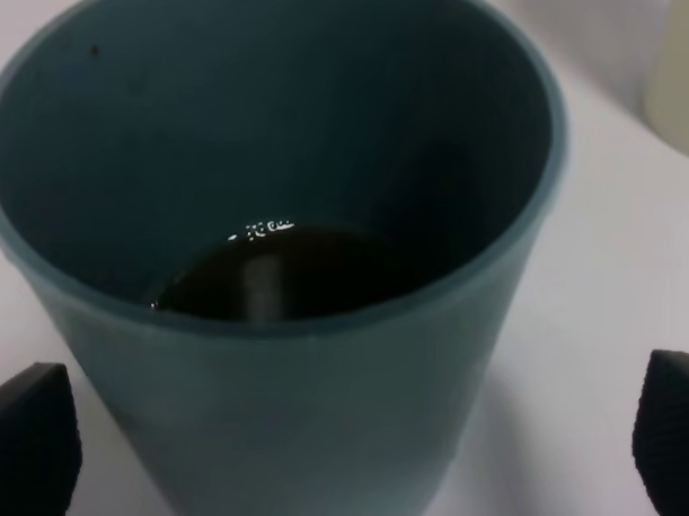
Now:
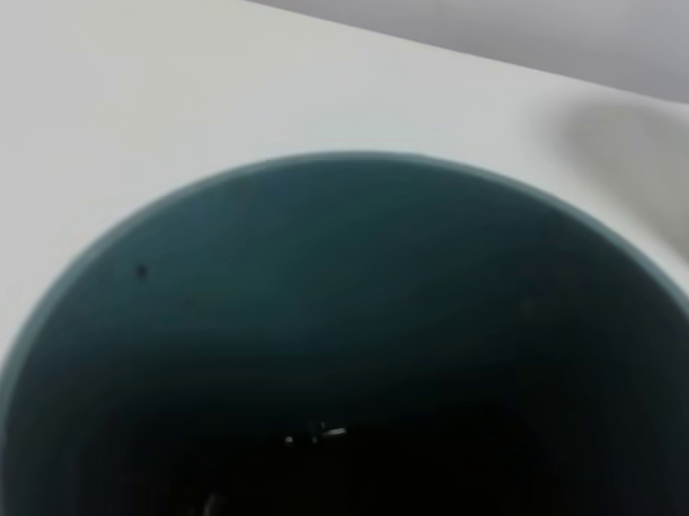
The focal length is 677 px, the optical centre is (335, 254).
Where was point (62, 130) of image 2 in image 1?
[36, 8]
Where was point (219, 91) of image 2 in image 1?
out of view
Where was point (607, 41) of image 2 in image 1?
out of view
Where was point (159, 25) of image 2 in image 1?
out of view
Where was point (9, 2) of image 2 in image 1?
out of view
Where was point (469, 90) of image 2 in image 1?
out of view
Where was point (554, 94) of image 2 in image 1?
out of view
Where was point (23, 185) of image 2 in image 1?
[3, 60]
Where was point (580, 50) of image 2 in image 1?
out of view
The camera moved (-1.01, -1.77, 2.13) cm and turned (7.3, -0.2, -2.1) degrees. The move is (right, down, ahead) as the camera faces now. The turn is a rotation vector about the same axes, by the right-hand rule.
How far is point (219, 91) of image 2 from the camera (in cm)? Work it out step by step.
Match in image 1: out of view, so can't triangulate
Depth by eye ≈ 26.6 cm
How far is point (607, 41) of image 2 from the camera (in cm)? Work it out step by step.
Match in image 1: out of view, so can't triangulate
Depth by eye ≈ 30.5 cm
